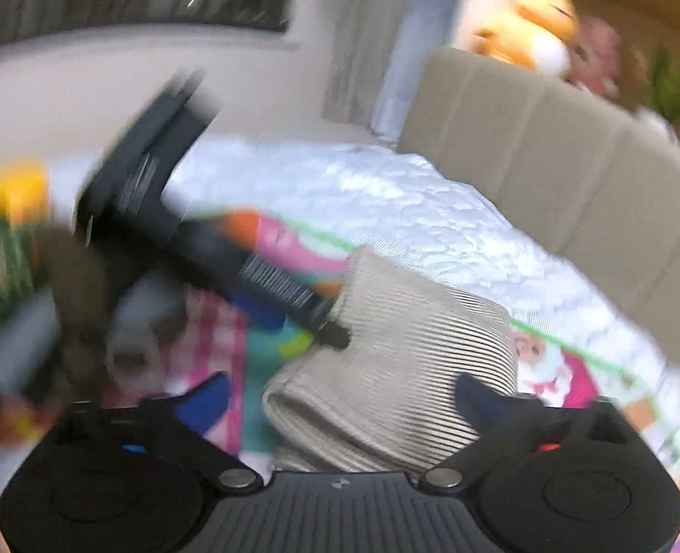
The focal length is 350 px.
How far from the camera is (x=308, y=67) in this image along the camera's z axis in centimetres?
135.0

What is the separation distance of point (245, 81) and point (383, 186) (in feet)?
3.509

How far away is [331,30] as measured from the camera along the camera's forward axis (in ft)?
4.157

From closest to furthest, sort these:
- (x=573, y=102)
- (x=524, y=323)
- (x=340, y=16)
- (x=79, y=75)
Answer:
(x=524, y=323) → (x=573, y=102) → (x=79, y=75) → (x=340, y=16)

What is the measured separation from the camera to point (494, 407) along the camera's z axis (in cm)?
8.7

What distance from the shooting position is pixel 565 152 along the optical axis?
0.518 metres

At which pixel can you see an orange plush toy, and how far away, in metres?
(529,25), 0.633 metres

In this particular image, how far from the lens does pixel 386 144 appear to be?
4.395 ft

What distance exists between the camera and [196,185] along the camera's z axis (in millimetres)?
461

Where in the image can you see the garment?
(407, 355)

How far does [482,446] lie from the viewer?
0.064 meters

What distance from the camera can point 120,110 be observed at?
108.7 cm

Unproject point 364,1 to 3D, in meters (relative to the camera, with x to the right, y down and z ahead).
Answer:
(0.102, -1.172, 1.146)

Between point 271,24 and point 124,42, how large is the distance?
2.007ft

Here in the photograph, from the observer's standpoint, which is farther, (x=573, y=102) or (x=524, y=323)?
(x=573, y=102)

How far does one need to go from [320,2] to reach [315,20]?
0.312 feet

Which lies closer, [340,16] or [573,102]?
[573,102]

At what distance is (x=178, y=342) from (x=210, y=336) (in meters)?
0.026

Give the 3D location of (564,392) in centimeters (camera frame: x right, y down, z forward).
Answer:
(22.9, 11.5, 28.9)
